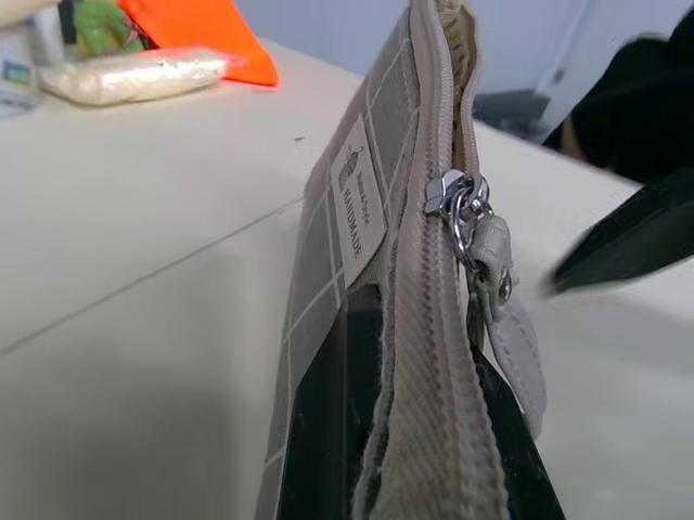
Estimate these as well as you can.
(1) Distance of the metal zipper slider at pixel [455, 200] relative to the point at [357, 285]?
Solution: I get 3.4cm.
(2) How far from the camera would you say the metal zipper slider at pixel [455, 200] is?
Solution: 8.0cm from the camera.
(3) Which sits further from the lens, the point at [357, 285] or the point at [385, 336]?
Solution: the point at [357, 285]
(4) From this vantage point, how far off is the point at [30, 118]?
Solution: The point at [30, 118] sits about 34.0cm away.
(5) camera to the point at [608, 242] longer than camera to the point at [400, 61]? Answer yes or no.
Solution: no
(6) Estimate the distance that separates the point at [228, 264] and the point at [400, 61].
Solution: ~15.1cm
(7) In terms of depth, which comes first from the camera: the point at [228, 264] or the point at [239, 327]?
Solution: Pretty sure it's the point at [239, 327].
(8) If you measured straight from the point at [608, 242] to the point at [239, 327] with a ruler, what would you get?
Solution: Close to 15.7cm.
